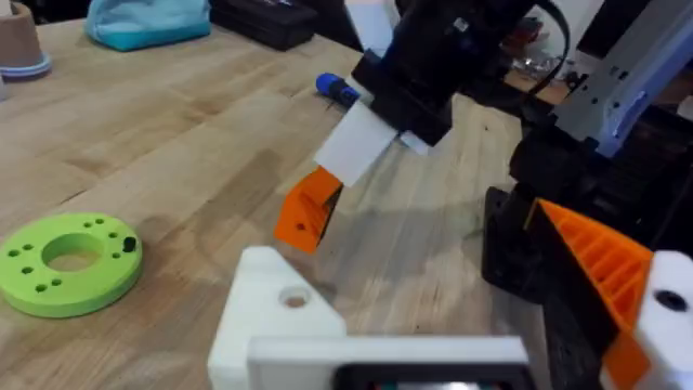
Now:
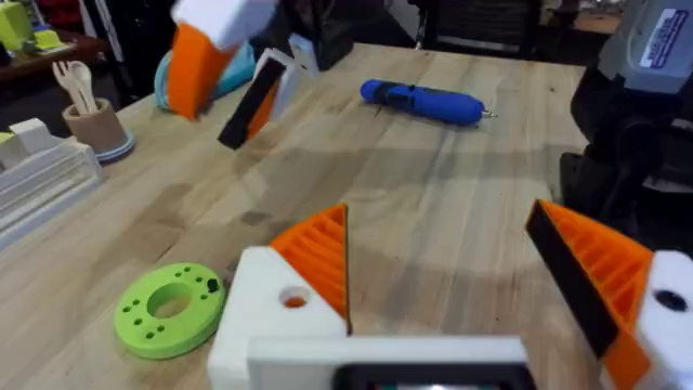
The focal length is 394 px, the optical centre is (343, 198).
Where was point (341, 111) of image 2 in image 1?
[294, 95]
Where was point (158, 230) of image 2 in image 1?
[67, 171]
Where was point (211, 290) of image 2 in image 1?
[127, 250]
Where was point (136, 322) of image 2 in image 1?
[25, 270]
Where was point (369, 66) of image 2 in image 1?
[327, 60]
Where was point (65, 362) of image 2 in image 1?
out of view
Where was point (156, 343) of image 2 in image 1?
[47, 299]
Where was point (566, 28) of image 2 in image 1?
[498, 80]
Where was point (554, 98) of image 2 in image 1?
[487, 136]
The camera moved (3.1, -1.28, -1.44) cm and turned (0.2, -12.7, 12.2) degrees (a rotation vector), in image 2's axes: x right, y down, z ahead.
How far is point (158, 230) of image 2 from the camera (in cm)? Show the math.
In image 1: (67, 171)
Lens distortion: small
Corrected for the turn = (67, 171) rotated by (-0.2, 12.7, -12.2) degrees = (181, 219)
Disparity in x = 181 − 158 = 23 px
Pixels from centre = 181 − 343 = -162 px
Depth = (focal length × move right − pixels from centre × move ahead) ÷ disparity = (394 × 3.1 − (-162) × (-1.44)) ÷ 23 = (1221.4 − 233.28) ÷ 23 = 988.12 ÷ 23 = 43.0 cm
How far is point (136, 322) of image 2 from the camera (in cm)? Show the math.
In image 1: (25, 270)
Lens distortion: small
Corrected for the turn = (25, 270) rotated by (-0.2, 12.7, -12.2) degrees = (167, 311)
Disparity in x = 167 − 136 = 31 px
Pixels from centre = 167 − 343 = -176 px
Depth = (focal length × move right − pixels from centre × move ahead) ÷ disparity = (394 × 3.1 − (-176) × (-1.44)) ÷ 31 = (1221.4 − 253.44) ÷ 31 = 967.96 ÷ 31 = 31.2 cm
